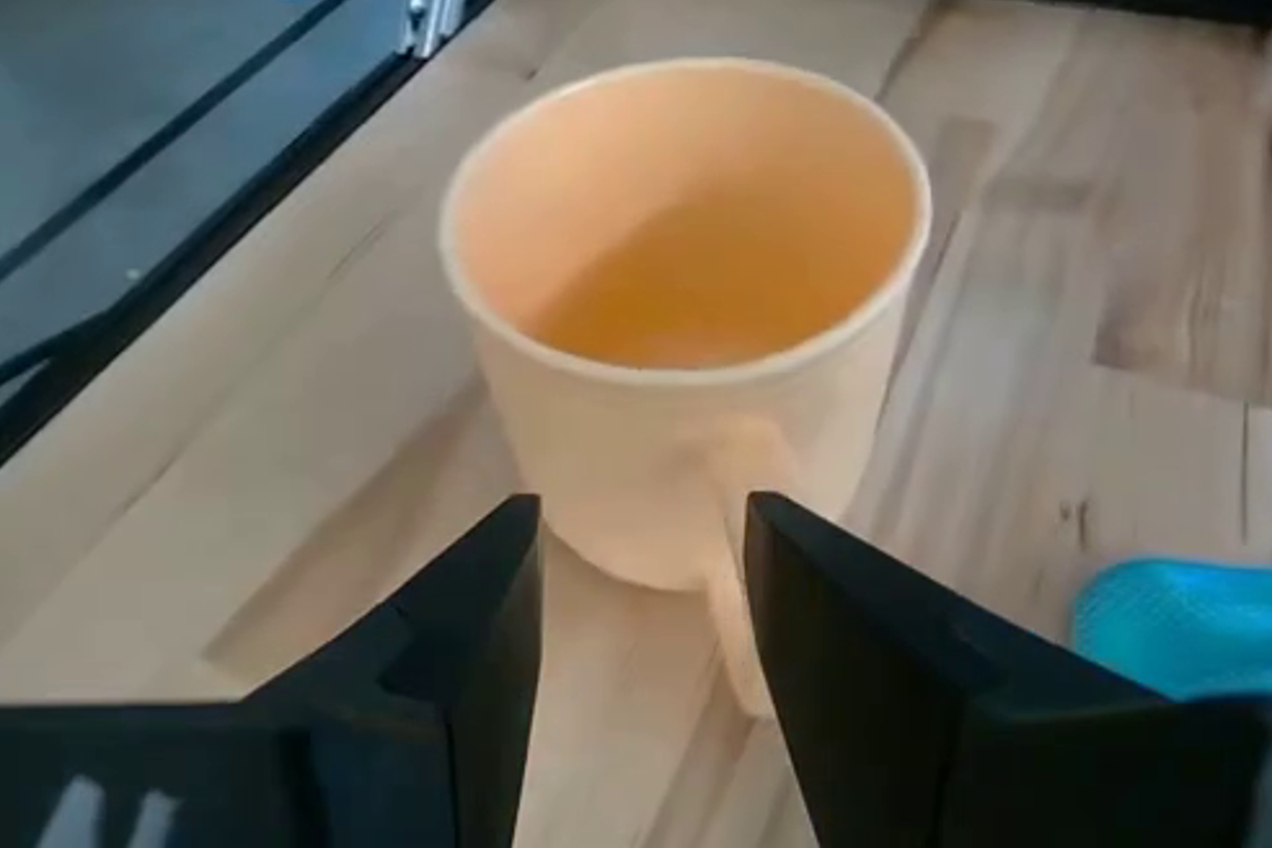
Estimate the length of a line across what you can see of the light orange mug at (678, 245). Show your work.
Physical size ≈ 10.8 cm
Endpoints: (594, 562), (728, 60)
Size in the image = sqrt((728 - 594)^2 + (562 - 60)^2) = 520 px
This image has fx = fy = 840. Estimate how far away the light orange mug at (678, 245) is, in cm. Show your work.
Distance from the camera = focal length * physical size / size in the image = 840 * 10.8 / 520 = 17.4 cm
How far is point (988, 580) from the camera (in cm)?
19.0
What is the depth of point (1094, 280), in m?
0.24
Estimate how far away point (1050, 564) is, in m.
0.19
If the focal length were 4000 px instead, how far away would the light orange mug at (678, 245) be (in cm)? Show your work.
Distance from the camera = focal length * physical size / size in the image = 4000 * 10.8 / 520 = 83.1 cm
